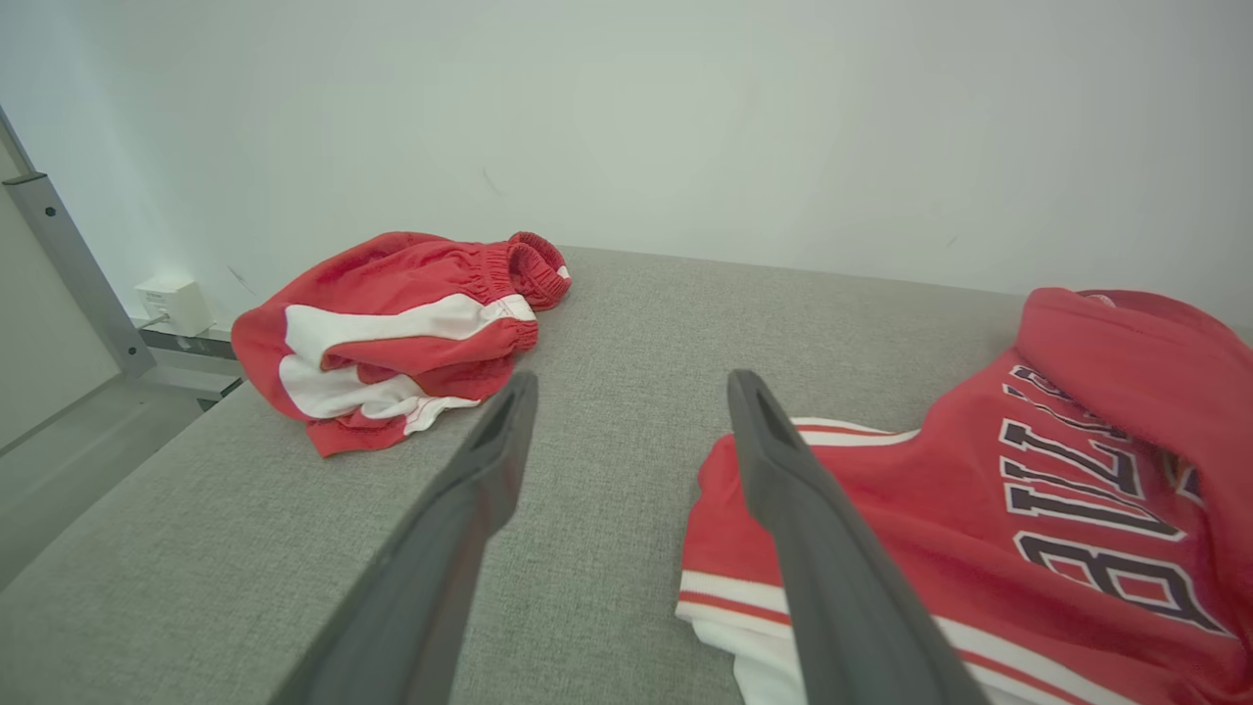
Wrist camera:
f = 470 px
Question: Is the right half of the image free of the garment at pixel <376, 346>?
Answer: Yes

Question: To get the small white box at pixel <171, 297> more centred, should the arm rotate the camera a bit left?
Answer: Yes

Question: Does hugging the right side of the frame give less or more clearance from the garment at pixel <376, 346> than hugging the left side?
Answer: More

